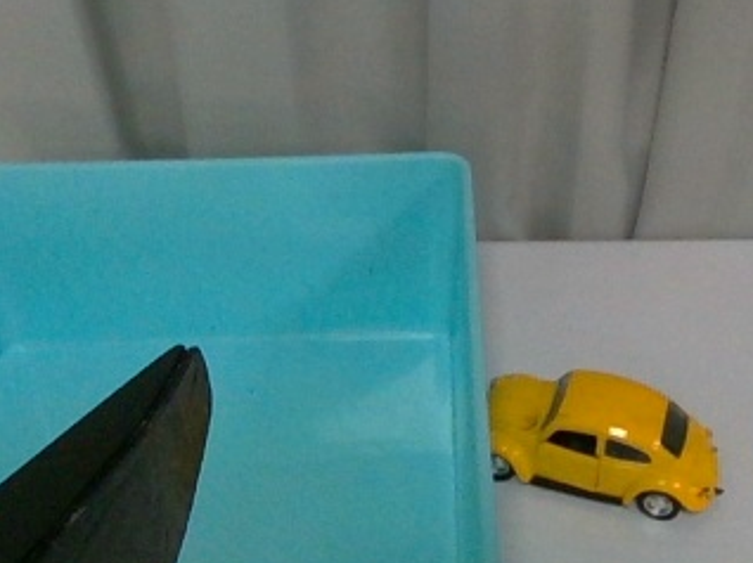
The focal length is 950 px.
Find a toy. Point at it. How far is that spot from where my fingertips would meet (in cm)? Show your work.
Where the fingertips would meet: at (572, 354), depth ≈ 10.2 cm
Toy: at (597, 436), depth ≈ 37.8 cm
Ahead = object depth − fingertip depth = 37.8 − 10.2 = 27.6 cm
Right of the fingertips ≈ 3.5 cm
Down from the fingertips ≈ 9.1 cm
Total distance = √(ahead² + right² + down²) = √(27.6² + 3.5² + 9.1²) = 29.3 cm
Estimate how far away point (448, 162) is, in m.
0.425
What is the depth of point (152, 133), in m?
0.499
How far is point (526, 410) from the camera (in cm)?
40.1
